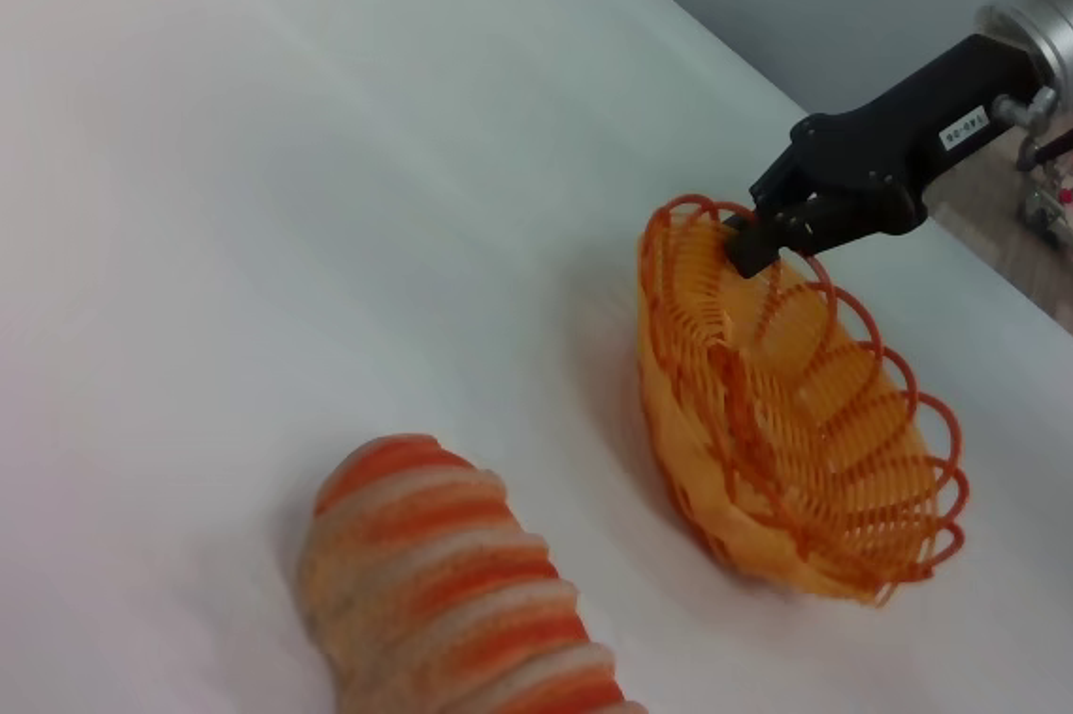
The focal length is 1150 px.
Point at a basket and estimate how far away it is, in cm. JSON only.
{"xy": [798, 464], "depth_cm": 42.6}
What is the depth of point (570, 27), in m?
0.655
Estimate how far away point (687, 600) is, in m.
0.363
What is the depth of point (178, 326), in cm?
32.3
